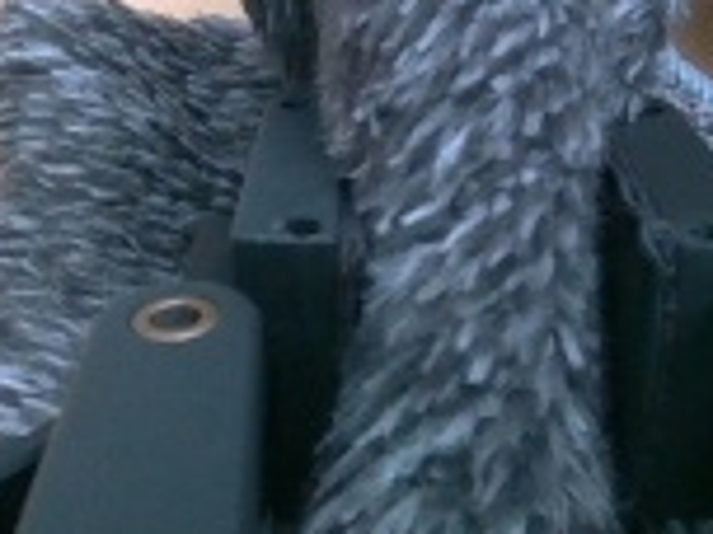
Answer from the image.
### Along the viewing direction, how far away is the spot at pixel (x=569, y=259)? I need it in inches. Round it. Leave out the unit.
3

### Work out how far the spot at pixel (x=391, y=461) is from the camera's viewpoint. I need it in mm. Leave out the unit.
80

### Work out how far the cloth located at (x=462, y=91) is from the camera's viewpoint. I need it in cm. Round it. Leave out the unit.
9

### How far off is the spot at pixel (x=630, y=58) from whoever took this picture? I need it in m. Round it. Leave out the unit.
0.10

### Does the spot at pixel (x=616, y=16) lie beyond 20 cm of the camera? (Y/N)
N.

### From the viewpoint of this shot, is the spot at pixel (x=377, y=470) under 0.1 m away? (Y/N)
Y.

